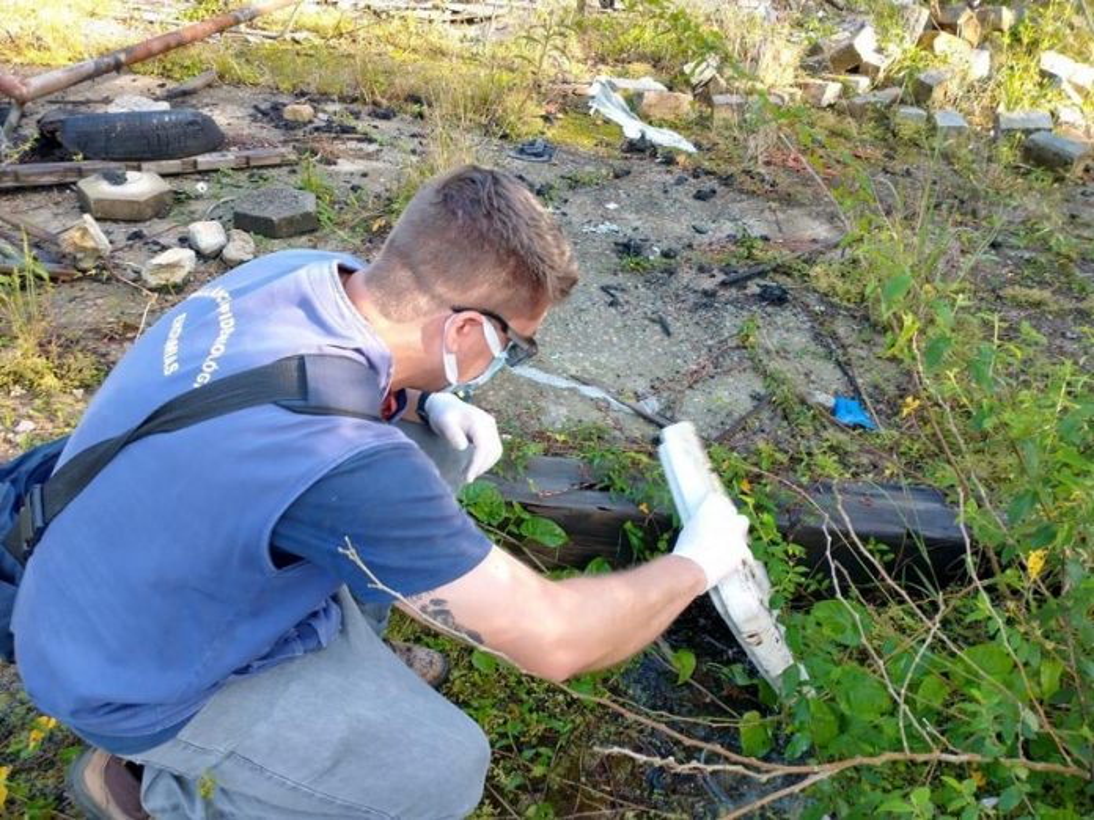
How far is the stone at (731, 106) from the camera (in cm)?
609.4
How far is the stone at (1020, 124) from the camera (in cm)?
580.5
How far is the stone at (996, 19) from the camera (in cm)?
796.1
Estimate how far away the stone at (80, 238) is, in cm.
382.8
